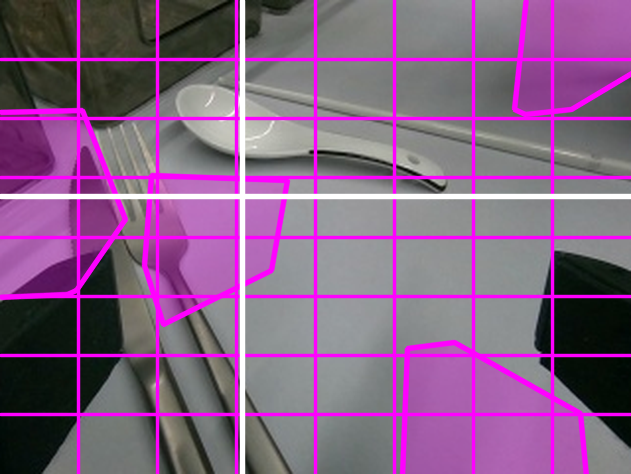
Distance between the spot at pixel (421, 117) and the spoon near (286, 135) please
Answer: The spoon near (286, 135) lies at a distance from the spot at pixel (421, 117) of about 9 centimetres.
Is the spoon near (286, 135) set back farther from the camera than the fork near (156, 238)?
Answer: Yes.
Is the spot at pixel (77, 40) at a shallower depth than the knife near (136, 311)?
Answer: No.
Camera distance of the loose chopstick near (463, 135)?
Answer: The depth of the loose chopstick near (463, 135) is 25 centimetres.
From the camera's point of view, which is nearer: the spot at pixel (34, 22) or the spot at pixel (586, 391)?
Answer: In the comparison between the spot at pixel (34, 22) and the spot at pixel (586, 391), the closer to the camera is the spot at pixel (586, 391).
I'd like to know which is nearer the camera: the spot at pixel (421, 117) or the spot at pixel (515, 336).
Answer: Of the spot at pixel (421, 117) and the spot at pixel (515, 336), nearest the camera position is the spot at pixel (515, 336).
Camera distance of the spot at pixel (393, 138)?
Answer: The distance from the camera to the spot at pixel (393, 138) comes out to 24 centimetres.
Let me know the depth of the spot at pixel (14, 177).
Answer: The distance from the camera to the spot at pixel (14, 177) comes out to 17 centimetres.
